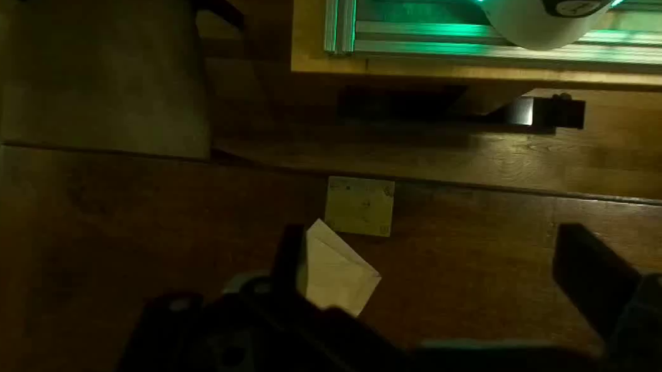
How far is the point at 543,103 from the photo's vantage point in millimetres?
1039

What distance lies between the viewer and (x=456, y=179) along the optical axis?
119.4 centimetres

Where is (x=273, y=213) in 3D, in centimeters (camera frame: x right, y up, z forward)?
(-6.7, -3.2, 55.2)

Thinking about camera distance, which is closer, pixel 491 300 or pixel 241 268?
pixel 491 300

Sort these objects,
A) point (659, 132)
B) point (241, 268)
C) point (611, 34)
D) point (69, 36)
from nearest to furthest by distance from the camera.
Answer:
1. point (611, 34)
2. point (241, 268)
3. point (69, 36)
4. point (659, 132)

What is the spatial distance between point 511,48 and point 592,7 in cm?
11.5

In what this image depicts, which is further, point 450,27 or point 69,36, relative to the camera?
point 69,36

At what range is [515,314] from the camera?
0.506 metres

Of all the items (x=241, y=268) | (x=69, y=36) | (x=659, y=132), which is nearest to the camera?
(x=241, y=268)

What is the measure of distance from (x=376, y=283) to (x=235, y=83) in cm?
92.4

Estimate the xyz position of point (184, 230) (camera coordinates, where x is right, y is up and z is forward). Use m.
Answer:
(-0.178, -0.055, 0.571)

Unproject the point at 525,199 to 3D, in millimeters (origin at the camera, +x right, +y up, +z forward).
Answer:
(212, -15, 499)

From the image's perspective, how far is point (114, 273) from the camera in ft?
1.923

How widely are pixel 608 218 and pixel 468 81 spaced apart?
211 mm

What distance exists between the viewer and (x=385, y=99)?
118.8 centimetres

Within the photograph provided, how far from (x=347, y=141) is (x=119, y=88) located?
0.571 m

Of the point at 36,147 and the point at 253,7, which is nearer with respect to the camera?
the point at 36,147

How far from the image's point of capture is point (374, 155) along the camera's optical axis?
1227 mm

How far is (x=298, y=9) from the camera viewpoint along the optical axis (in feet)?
1.695

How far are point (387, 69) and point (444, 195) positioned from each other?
0.501ft

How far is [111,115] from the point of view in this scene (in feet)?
2.886

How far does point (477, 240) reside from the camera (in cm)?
50.8

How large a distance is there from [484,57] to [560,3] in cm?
11.7
